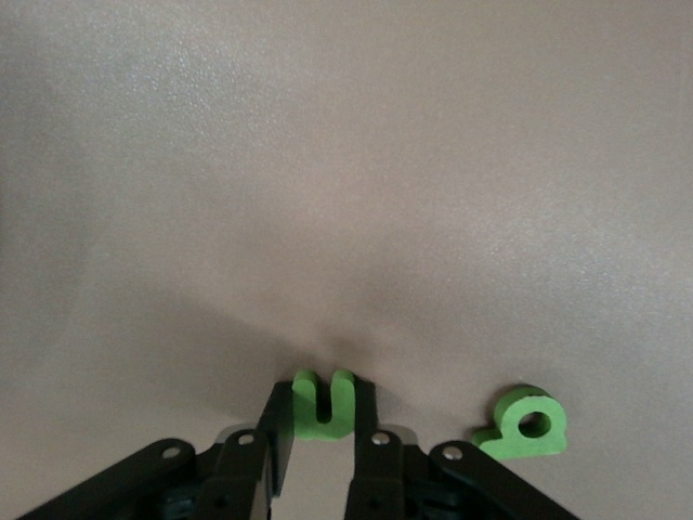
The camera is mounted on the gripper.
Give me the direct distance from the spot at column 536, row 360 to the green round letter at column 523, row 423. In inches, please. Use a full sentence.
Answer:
The actual distance between the spot at column 536, row 360 and the green round letter at column 523, row 423 is close to 1.0 in.
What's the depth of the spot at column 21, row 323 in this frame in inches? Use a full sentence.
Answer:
The spot at column 21, row 323 has a depth from the camera of 6.0 in.
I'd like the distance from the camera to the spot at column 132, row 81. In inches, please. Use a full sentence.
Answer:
The camera sees the spot at column 132, row 81 at a depth of 5.4 in.
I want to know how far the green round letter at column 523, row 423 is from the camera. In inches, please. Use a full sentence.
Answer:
The estimated depth of the green round letter at column 523, row 423 from the camera is 6.2 in.
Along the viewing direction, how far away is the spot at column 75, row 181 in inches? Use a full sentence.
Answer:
From where the picture was taken, the spot at column 75, row 181 is about 5.6 in away.
